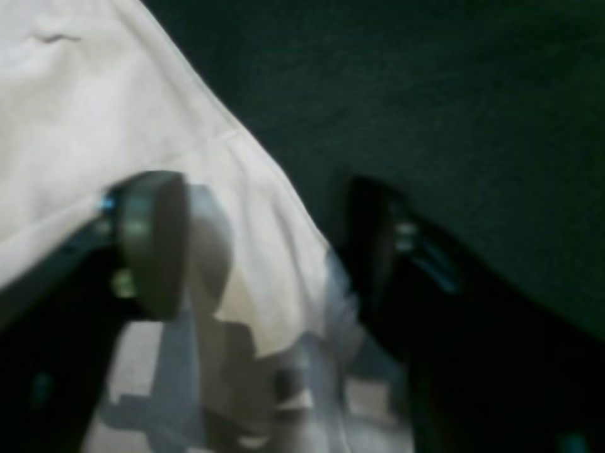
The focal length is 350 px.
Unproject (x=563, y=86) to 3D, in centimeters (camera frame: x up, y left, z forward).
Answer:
(4.6, -8.5, 12.4)

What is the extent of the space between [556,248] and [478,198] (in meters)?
0.030

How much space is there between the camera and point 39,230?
109 millimetres

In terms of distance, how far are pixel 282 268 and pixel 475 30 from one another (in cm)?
10.4

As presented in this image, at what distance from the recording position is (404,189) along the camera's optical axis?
0.408 feet

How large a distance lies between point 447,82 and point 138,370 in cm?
14.3

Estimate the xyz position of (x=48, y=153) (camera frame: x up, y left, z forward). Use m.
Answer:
(0.025, 0.087, 0.109)

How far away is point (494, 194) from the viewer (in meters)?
0.124

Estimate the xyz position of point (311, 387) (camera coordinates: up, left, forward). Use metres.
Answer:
(-0.051, -0.002, 0.109)

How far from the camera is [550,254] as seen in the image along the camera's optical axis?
0.406 feet

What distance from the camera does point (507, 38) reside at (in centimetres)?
12.4

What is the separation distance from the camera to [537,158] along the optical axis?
0.124 meters

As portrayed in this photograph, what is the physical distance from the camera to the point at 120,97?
109 millimetres

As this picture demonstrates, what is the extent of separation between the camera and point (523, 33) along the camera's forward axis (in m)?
0.124

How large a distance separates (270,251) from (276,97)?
0.057 m

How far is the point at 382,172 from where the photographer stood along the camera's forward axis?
0.125 metres

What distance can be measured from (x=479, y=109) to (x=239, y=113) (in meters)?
0.081

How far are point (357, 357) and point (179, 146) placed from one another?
0.087 meters
